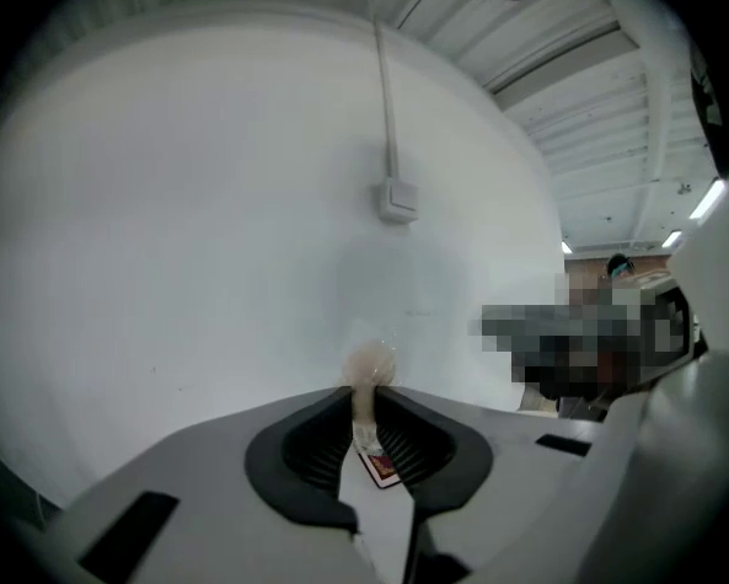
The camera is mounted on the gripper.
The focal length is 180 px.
[request] Distance of point 418,260 from the lens, in centimetres? A rough figure will do. Tell me briefly.
[reply] The camera is separated from point 418,260 by 45 centimeters.
[request] Depth comparison between point 193,242 and point 418,155: which is farther? Tell me briefly.
[reply] Of point 193,242 and point 418,155, the one with the larger depth is point 418,155.
[request] Which lies at a shorter distance from the camera: point 352,143 or point 252,194? Tell me briefly.
[reply] Between point 352,143 and point 252,194, the lens is nearest to point 252,194.
[request] Between point 484,169 and point 212,153, which is nearer the lens? Tell me briefly.
[reply] Of point 484,169 and point 212,153, the one nearer the lens is point 212,153.
